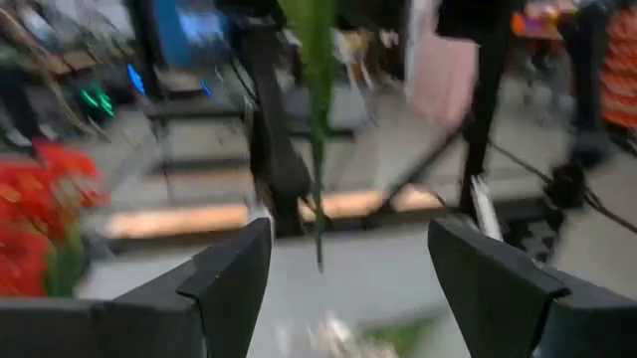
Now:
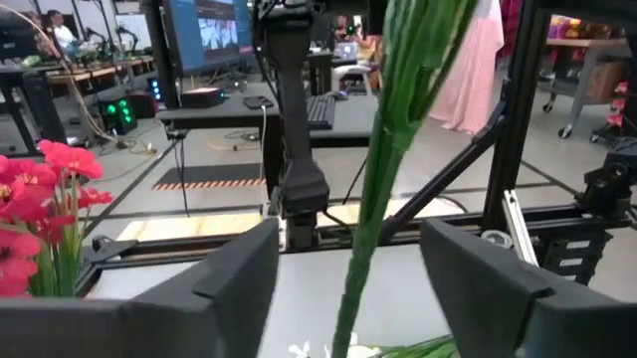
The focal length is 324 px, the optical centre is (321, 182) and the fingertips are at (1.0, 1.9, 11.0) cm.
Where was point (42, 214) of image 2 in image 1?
[45, 214]
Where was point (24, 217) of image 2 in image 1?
[29, 217]
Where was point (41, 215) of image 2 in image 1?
[44, 215]
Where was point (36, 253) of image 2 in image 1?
[44, 251]
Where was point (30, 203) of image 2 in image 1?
[35, 205]
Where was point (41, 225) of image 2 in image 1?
[47, 225]
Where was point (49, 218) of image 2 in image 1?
[53, 219]
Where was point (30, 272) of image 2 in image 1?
[42, 269]
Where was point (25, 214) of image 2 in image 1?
[30, 214]
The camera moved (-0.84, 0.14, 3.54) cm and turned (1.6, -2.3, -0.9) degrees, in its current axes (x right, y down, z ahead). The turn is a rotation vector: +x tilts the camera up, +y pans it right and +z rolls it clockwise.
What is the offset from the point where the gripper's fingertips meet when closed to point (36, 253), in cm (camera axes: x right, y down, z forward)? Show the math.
Same point in image 1: (44, 251)
Lens distortion: small
With the camera's turn undone = (44, 251) rotated by (-1.6, 2.3, 0.9) degrees = (63, 254)
Disparity in x = 63 − 36 = 27 px
Pixels from centre = 63 − 321 = -258 px
Depth = (focal length × move right − pixels from centre × move ahead) ÷ disparity = (324 × (-0.84) − (-258) × 3.54) ÷ 27 = (-272.16 − (-913.32)) ÷ 27 = 641.16 ÷ 27 = 23.7 cm
Right of the camera ≈ -21.2 cm
Down from the camera ≈ 5.3 cm
Offset = (right, down, depth) − fingertips = (-21.2, 5.3, 23.7) − (1.0, 1.9, 11.0) = (-22.2, 3.4, 12.7) cm
Between the fingers? no
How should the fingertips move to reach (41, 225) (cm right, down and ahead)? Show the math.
Same point in image 1: (47, 225)
Lens distortion: small
With the camera's turn undone = (47, 225) rotated by (-1.6, 2.3, 0.9) degrees = (67, 229)
Disparity in x = 67 − 41 = 26 px
Pixels from centre = 67 − 321 = -254 px
Depth = (focal length × move right − pixels from centre × move ahead) ÷ disparity = (324 × (-0.84) − (-254) × 3.54) ÷ 26 = (-272.16 − (-899.16)) ÷ 26 = 627 ÷ 26 = 24.1 cm
Right of the camera ≈ -21.1 cm
Down from the camera ≈ 3.3 cm
Offset = (right, down, depth) − fingertips = (-21.1, 3.3, 24.1) − (1.0, 1.9, 11.0) = (-22.1, 1.4, 13.1) cm
Between the fingers? no
